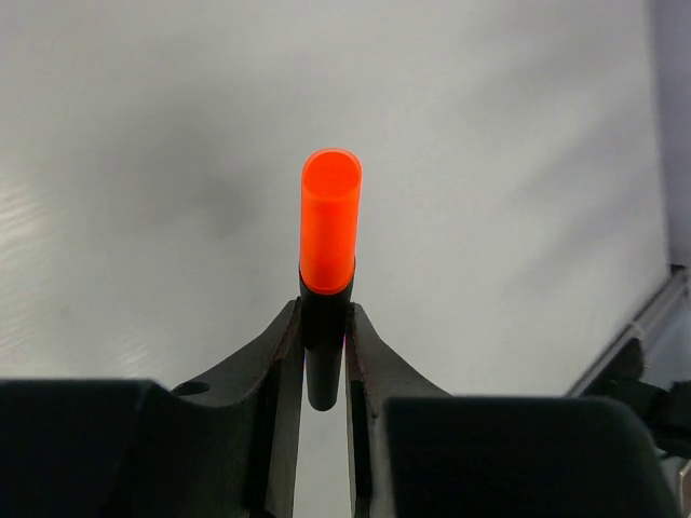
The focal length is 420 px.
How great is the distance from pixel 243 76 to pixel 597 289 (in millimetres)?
540

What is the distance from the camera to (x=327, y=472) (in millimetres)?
356

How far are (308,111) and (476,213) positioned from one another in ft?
0.676

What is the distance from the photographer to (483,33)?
0.406 metres

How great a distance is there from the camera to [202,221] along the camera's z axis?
0.913ft

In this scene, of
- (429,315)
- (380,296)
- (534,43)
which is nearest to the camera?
(380,296)

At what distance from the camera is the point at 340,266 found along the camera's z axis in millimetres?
119

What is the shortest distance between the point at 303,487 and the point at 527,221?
35.7 cm

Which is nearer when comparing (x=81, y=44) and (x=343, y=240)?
(x=343, y=240)

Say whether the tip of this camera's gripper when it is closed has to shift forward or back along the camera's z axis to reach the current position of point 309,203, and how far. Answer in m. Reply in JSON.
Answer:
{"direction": "back", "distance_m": 0.042}

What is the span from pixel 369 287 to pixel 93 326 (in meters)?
0.205

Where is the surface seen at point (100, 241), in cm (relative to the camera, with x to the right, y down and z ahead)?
(-14.3, -1.2, 24.7)

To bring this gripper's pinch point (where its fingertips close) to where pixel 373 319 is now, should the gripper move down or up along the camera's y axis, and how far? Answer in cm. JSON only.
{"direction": "down", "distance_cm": 3.3}

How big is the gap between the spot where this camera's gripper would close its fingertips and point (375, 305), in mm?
219

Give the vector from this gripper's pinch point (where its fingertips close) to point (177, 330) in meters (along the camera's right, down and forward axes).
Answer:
(-0.103, 0.028, 0.127)

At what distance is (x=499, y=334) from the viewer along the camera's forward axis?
1.530 ft

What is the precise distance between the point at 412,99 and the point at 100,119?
9.57 inches

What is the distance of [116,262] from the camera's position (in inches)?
9.95

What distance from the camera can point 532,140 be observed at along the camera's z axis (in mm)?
464

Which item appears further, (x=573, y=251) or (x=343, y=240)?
(x=573, y=251)

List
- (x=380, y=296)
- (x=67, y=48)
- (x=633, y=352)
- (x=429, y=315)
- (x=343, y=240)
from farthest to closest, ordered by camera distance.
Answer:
1. (x=633, y=352)
2. (x=429, y=315)
3. (x=380, y=296)
4. (x=67, y=48)
5. (x=343, y=240)

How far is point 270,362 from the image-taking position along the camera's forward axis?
90mm

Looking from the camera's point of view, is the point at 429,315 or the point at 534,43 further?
the point at 534,43

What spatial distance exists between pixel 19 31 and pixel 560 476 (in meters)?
0.296

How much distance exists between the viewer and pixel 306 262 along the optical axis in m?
0.120

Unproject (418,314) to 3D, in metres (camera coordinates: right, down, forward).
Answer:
(0.070, 0.049, 0.395)

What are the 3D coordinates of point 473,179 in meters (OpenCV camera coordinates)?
(0.128, -0.081, 0.418)
